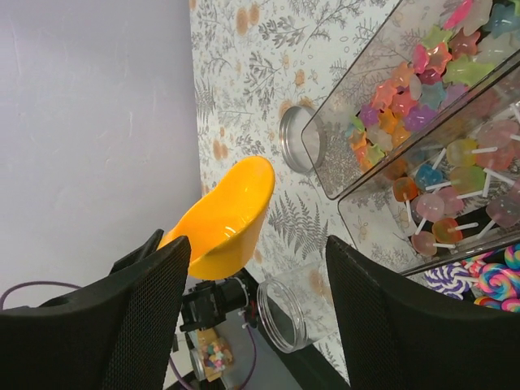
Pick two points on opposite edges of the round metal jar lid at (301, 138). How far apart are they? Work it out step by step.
Actual span ~ 8.7 cm
Edges: (295, 105), (308, 172)
Span in pixels = sqrt((308 - 295)**2 + (172 - 105)**2) = 68 px
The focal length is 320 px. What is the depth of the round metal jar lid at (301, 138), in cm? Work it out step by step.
Depth = focal length * actual span / span in pixels = 320 * 8.7 / 68 = 40.9 cm
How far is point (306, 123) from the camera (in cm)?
40.2
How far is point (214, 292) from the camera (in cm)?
61.7
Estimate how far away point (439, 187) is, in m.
0.256
